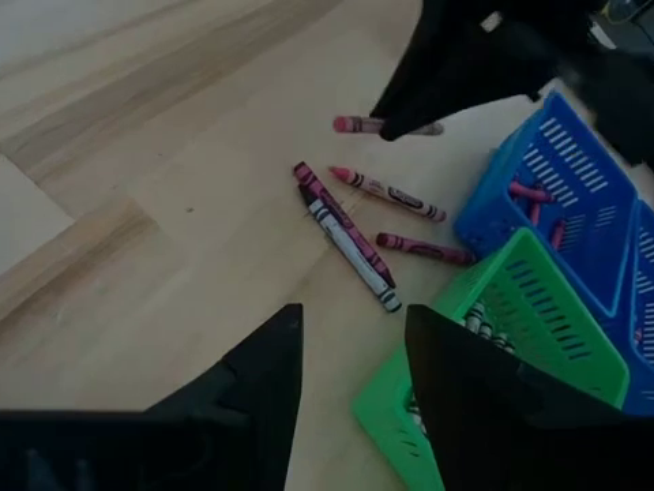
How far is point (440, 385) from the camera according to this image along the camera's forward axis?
8.4 cm

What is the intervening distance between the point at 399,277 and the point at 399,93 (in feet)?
0.355

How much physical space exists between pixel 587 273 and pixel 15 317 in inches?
13.59

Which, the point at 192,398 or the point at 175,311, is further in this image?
the point at 175,311

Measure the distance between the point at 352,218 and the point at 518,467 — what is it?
0.217m

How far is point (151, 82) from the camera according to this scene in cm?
23.2

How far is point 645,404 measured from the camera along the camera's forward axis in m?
0.313

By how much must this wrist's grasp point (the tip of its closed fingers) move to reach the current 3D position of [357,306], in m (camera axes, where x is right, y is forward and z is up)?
(0.009, 0.142, -0.014)

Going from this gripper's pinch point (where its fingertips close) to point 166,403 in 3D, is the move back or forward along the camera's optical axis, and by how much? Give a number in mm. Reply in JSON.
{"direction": "back", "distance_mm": 49}

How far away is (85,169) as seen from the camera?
7.82 inches

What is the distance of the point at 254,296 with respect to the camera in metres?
0.220

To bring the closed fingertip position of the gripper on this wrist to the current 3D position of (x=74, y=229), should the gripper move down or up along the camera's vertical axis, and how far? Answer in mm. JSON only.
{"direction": "up", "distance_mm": 27}

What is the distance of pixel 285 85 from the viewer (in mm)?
281

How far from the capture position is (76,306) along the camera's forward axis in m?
0.178

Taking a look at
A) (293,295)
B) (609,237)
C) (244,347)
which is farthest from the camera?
(609,237)

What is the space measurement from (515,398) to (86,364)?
0.167 m

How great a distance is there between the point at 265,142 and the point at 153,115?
6.2cm

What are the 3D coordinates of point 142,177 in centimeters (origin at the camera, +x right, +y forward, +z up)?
(-9.0, 21.2, 3.3)

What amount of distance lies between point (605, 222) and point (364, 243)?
0.218 metres

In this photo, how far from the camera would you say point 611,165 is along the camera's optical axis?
0.361 m

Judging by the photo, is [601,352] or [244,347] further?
[601,352]

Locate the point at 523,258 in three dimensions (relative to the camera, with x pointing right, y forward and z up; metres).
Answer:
(0.118, 0.267, -0.008)

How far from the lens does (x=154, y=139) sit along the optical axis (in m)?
0.222

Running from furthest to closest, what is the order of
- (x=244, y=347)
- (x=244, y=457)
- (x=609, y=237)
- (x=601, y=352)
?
(x=609, y=237), (x=601, y=352), (x=244, y=347), (x=244, y=457)

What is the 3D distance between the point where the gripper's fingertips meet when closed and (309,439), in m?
0.125

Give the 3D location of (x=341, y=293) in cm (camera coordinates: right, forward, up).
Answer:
(0.8, 24.8, -2.7)
